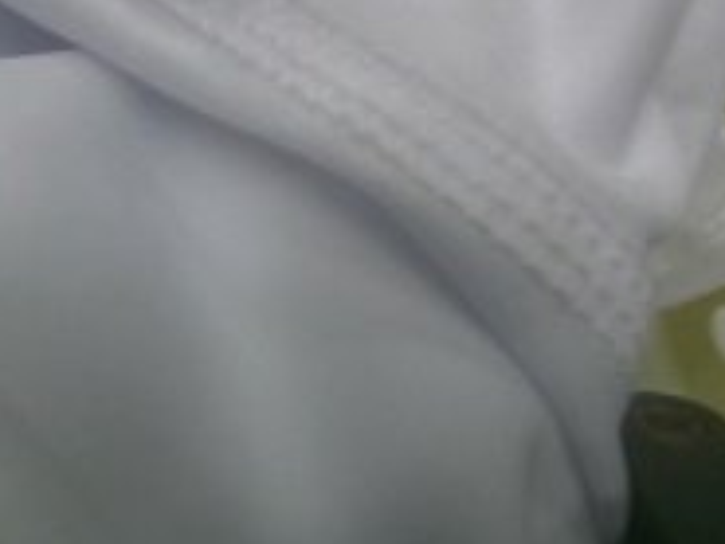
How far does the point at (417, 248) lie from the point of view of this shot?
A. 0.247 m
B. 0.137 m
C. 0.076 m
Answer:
C
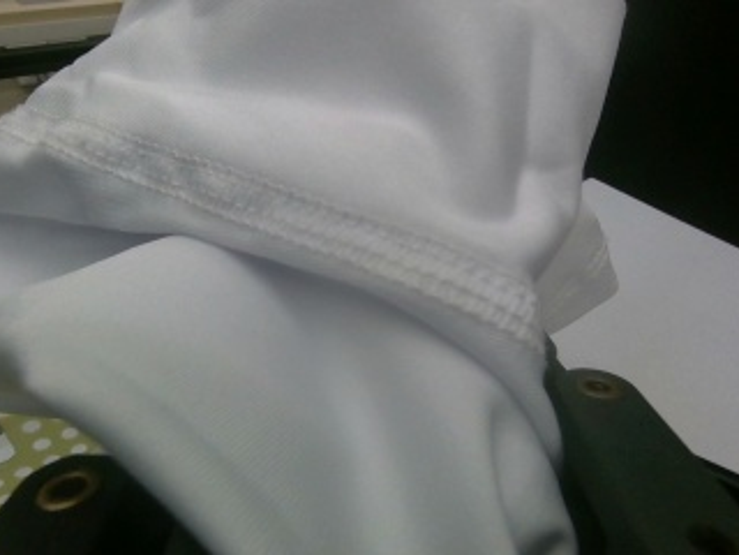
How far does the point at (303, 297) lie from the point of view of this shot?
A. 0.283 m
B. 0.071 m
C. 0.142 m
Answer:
B
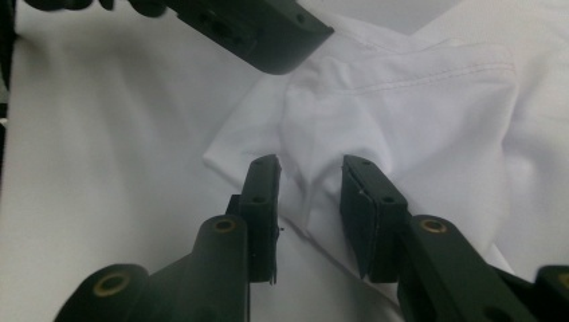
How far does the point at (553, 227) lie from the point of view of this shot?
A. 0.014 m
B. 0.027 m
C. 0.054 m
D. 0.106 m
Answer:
D
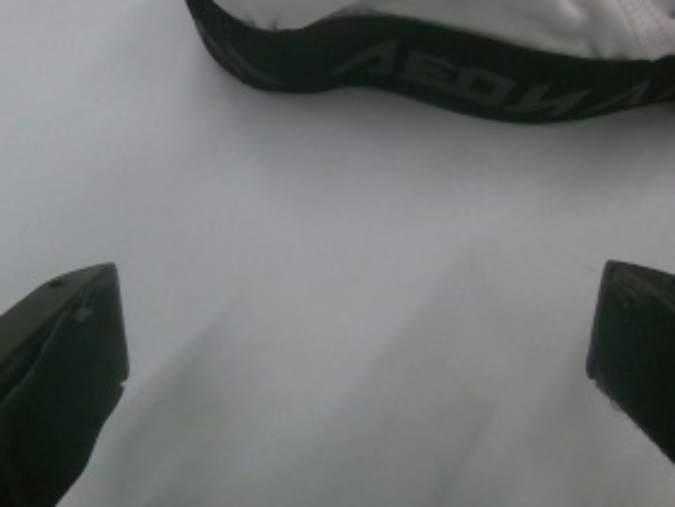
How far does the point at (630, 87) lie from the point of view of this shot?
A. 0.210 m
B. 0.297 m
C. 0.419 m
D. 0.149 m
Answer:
D
